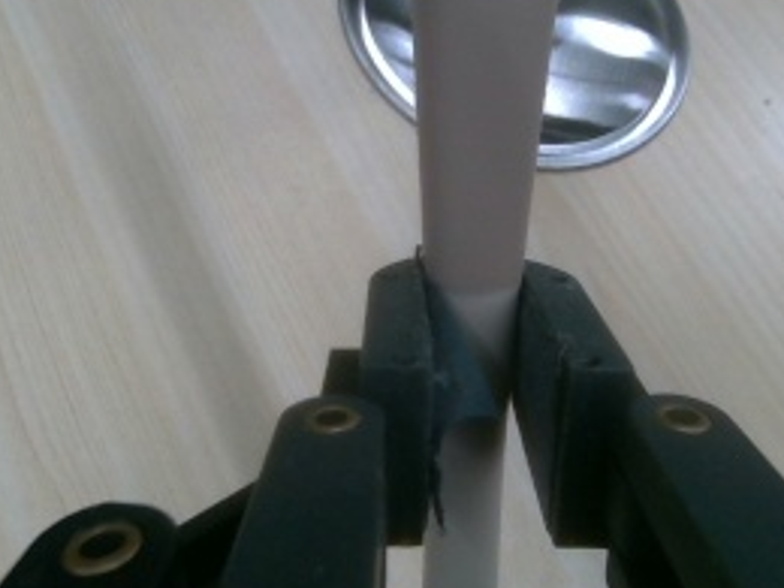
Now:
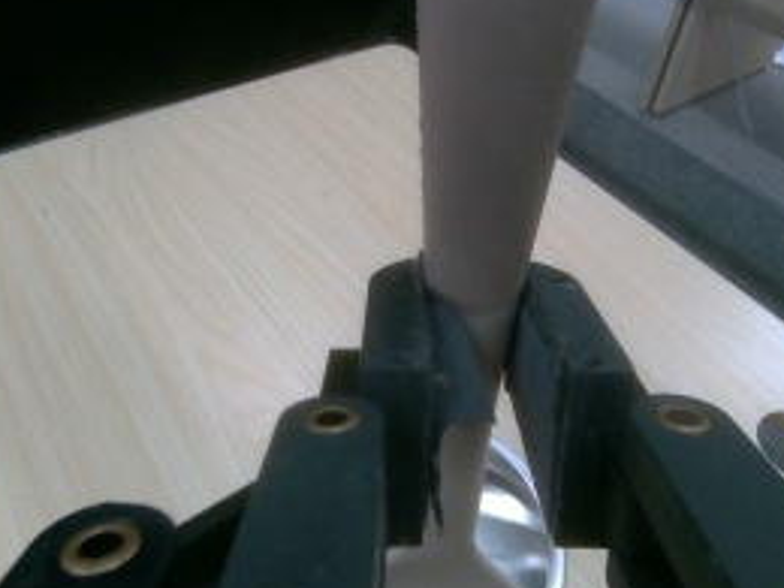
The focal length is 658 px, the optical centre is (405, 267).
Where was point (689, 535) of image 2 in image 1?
on the gripper
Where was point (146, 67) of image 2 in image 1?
out of view
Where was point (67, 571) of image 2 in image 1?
on the gripper
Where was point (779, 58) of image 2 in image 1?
out of view
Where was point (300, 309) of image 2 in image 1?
out of view
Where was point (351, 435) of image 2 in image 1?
on the gripper
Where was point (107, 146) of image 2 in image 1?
out of view
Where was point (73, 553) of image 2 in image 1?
on the gripper
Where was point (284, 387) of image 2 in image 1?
out of view
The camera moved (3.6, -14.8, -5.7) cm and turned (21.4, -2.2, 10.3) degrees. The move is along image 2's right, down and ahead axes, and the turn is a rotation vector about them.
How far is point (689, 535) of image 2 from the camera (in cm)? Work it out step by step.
In image 1: it moves with the camera, so can't triangulate
Depth ≈ 5.6 cm
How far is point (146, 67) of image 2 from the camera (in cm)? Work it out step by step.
In image 1: out of view, so can't triangulate
Depth ≈ 69.2 cm
